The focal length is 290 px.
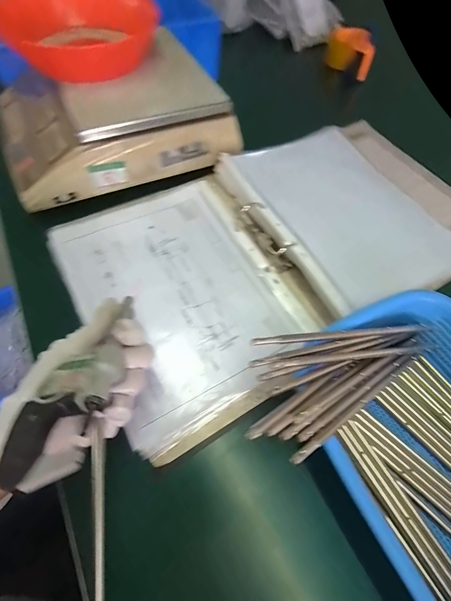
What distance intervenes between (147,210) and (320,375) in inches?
12.91

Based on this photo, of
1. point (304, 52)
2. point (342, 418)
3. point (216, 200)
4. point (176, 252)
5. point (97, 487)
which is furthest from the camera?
point (304, 52)

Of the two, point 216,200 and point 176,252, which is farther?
point 216,200

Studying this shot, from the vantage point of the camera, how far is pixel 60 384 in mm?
208

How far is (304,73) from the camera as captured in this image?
30.23 inches

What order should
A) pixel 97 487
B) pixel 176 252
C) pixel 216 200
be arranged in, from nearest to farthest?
1. pixel 97 487
2. pixel 176 252
3. pixel 216 200

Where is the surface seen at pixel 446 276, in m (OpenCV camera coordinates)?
(0.306, -0.034, 0.406)

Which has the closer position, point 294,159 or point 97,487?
point 97,487

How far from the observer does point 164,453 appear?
28.3 cm

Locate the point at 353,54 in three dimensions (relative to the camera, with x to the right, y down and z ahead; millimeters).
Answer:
(274, -527, 629)

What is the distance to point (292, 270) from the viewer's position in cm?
40.5

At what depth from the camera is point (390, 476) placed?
0.277 m

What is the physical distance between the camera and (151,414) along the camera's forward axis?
295mm

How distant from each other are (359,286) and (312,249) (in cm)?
9.0

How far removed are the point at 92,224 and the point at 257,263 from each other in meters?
0.236

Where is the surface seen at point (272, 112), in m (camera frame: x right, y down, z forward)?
(0.139, -0.550, 0.860)

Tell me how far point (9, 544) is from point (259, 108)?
107.1cm

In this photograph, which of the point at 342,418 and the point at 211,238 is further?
the point at 211,238

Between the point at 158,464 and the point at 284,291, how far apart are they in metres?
0.241

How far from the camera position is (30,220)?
405 millimetres

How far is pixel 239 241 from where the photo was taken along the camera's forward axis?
16.11 inches

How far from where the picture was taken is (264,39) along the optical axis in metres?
0.727

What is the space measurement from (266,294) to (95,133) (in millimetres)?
288
